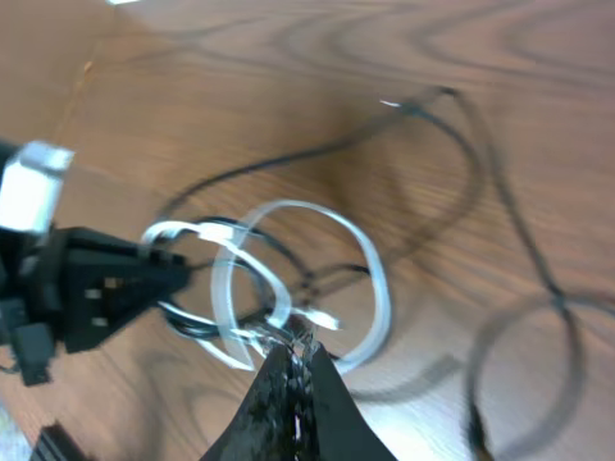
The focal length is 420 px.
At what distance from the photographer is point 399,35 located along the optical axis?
0.45 m

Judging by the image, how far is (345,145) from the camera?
0.46 meters

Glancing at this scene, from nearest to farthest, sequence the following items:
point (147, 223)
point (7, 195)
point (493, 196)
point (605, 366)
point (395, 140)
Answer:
point (7, 195), point (605, 366), point (493, 196), point (395, 140), point (147, 223)

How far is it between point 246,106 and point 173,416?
40.5 cm

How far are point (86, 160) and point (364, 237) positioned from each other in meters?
0.59

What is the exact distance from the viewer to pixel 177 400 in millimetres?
498

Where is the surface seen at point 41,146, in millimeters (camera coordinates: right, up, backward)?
(-148, 47, -222)

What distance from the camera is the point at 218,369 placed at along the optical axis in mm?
477

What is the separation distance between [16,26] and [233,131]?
0.55m

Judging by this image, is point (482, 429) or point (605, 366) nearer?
point (605, 366)

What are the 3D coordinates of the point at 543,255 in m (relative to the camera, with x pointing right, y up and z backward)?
(0.185, -0.020, -0.334)

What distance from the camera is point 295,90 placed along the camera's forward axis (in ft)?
1.68

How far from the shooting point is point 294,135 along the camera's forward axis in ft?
1.63

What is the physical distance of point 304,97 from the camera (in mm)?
502

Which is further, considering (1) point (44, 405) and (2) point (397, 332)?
(1) point (44, 405)

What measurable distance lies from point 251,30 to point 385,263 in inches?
15.56

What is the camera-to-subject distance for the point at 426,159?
40.4cm

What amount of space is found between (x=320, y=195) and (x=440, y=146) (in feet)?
0.43

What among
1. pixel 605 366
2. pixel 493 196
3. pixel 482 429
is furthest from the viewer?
pixel 493 196

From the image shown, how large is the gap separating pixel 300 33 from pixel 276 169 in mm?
184

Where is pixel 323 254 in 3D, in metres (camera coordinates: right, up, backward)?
(0.016, -0.025, -0.438)

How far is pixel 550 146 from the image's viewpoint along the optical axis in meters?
0.35

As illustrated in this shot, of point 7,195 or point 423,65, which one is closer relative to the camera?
point 7,195
